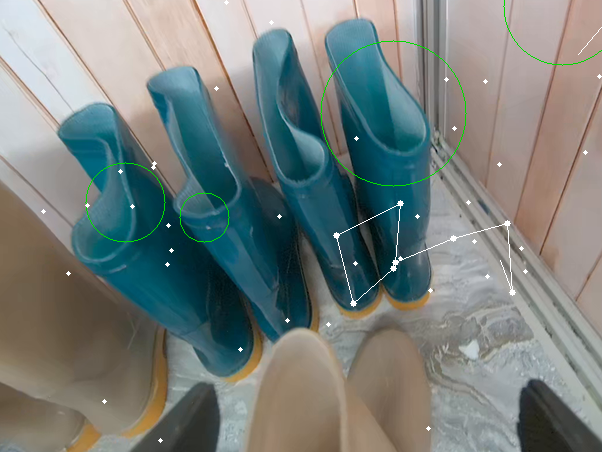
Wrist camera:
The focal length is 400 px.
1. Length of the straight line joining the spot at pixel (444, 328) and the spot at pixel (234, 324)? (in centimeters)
22.8
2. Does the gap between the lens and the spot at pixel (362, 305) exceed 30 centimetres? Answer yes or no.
Yes.
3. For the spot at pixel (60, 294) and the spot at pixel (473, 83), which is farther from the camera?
spot at pixel (473, 83)
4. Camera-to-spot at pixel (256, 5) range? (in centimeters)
45.9
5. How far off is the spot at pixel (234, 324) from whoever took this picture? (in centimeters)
42.4
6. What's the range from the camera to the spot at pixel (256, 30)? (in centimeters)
48.0
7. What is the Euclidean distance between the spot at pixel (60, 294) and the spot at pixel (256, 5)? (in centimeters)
33.6
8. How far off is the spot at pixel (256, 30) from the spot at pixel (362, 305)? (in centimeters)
33.1
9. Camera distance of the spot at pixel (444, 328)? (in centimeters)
44.1
